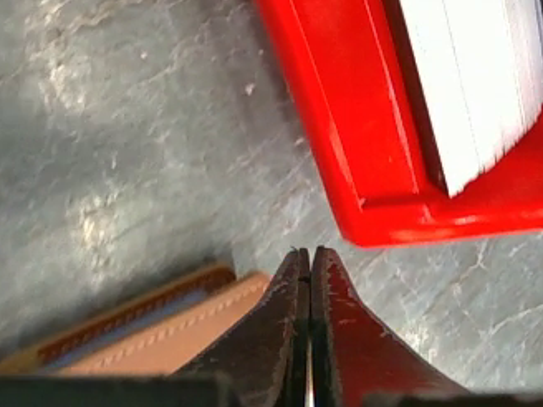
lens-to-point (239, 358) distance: 9 cm.
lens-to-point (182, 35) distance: 17 cm.
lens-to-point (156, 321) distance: 18 cm.
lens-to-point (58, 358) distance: 18 cm.
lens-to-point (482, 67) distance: 16 cm.
